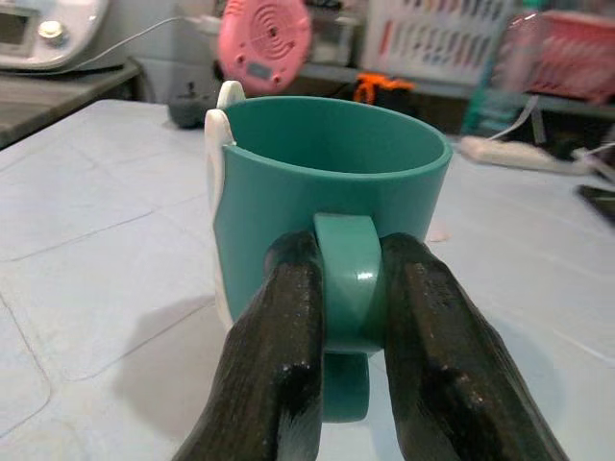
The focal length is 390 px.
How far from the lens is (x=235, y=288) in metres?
0.142

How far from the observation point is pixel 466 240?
32.0 cm

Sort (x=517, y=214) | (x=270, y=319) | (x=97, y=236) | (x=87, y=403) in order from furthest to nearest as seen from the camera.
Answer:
(x=517, y=214) > (x=97, y=236) > (x=87, y=403) > (x=270, y=319)

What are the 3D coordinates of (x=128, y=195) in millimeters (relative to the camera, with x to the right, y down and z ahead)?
(-144, -24, 313)

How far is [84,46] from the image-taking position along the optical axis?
0.621 metres

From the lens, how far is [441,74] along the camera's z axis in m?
0.650

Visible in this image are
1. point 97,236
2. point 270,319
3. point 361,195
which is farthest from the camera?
point 97,236

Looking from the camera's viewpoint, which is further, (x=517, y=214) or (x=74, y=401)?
(x=517, y=214)

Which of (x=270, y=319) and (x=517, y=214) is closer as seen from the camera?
(x=270, y=319)

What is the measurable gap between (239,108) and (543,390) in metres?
0.192

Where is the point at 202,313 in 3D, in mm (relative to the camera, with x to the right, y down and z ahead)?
(-54, 46, 202)

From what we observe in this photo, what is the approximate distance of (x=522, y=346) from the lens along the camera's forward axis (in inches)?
8.44

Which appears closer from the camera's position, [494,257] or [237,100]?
[237,100]

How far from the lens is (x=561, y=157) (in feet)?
1.853

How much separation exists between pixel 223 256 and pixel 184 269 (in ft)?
0.340

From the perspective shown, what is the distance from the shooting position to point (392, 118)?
0.163 m

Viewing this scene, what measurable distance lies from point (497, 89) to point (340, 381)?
654 millimetres

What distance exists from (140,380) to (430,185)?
5.45 inches

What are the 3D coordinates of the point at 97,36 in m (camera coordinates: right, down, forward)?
(-0.350, -0.315, 0.649)

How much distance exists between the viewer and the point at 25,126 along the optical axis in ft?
1.438

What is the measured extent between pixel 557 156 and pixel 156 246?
569 millimetres

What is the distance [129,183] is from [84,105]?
36.1 centimetres

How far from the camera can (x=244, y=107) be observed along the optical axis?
0.515 ft
